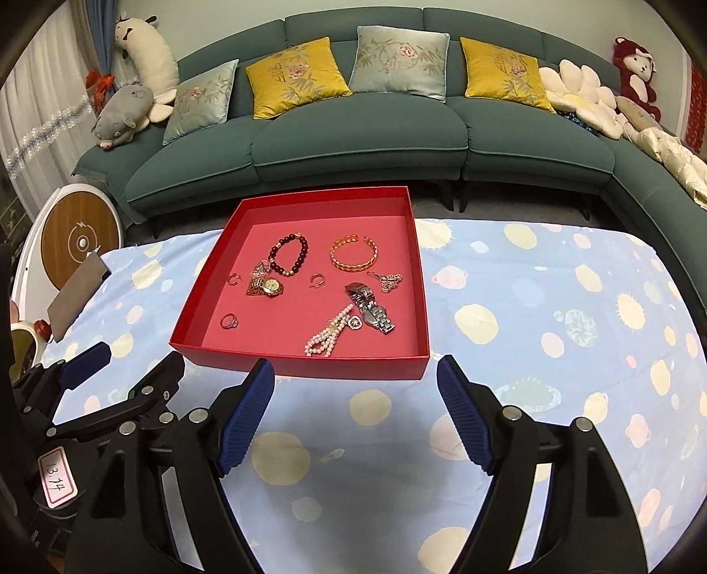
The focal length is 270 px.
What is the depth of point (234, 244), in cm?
34.7
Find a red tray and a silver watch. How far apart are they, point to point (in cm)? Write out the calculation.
Red tray: at (273, 330), depth: about 27.7 cm
Silver watch: at (374, 315), depth: about 26.7 cm
Gap across the image: about 10.6 cm
Depth gap = 27.7 - 26.7 = 1.0 cm
Total distance = sqrt(gap across the image^2 + depth gap^2) = sqrt(10.6^2 + 1.0^2) = 10.6 cm
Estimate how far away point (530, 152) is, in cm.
67.3
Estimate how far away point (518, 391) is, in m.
0.20
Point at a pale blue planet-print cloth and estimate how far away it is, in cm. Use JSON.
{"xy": [357, 477], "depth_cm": 17.7}
